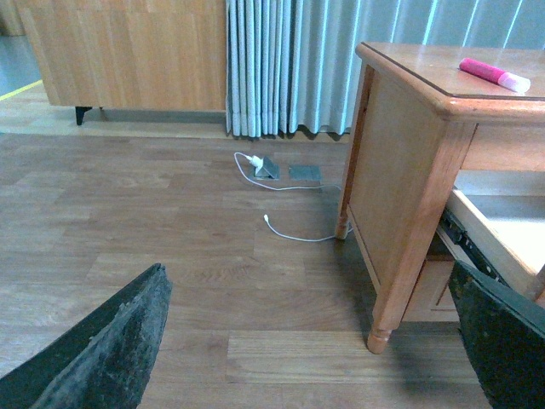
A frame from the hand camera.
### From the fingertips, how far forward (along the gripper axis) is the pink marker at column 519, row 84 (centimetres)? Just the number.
32.5

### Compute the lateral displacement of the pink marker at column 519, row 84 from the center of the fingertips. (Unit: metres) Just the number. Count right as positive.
+0.274

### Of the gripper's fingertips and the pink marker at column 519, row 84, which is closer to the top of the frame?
the pink marker at column 519, row 84

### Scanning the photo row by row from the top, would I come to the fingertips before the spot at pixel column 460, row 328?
yes

